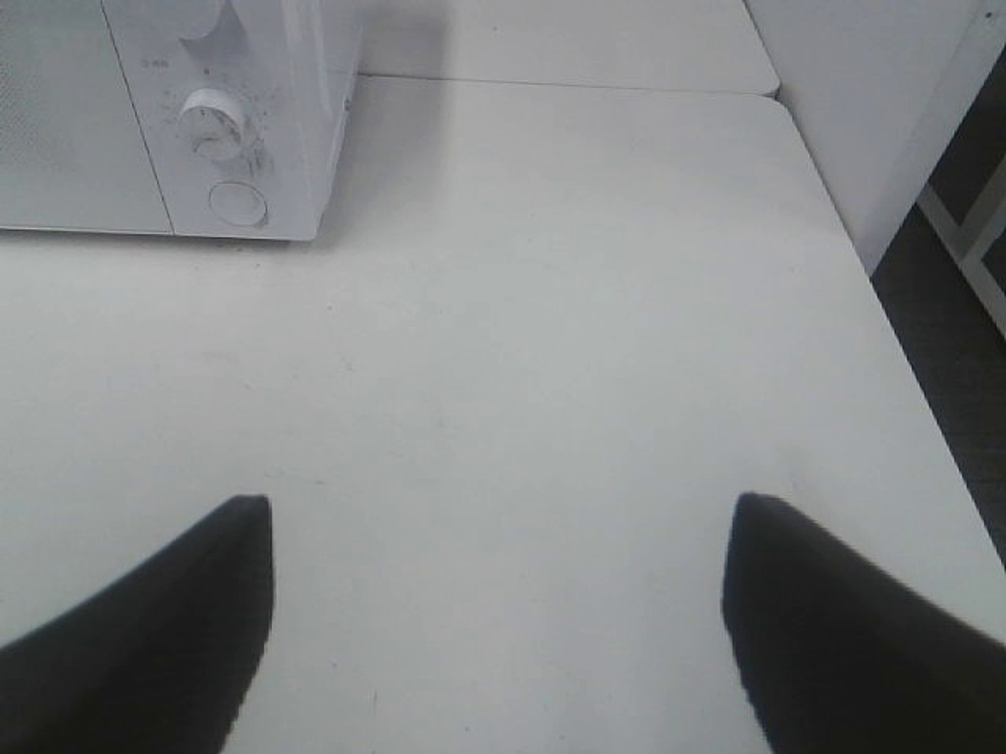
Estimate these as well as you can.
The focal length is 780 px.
Q1. How wide is the round button located at column 236, row 203 where the fingers would close on it? Roughly is fine. Write numbers in words.
A1. Four centimetres.

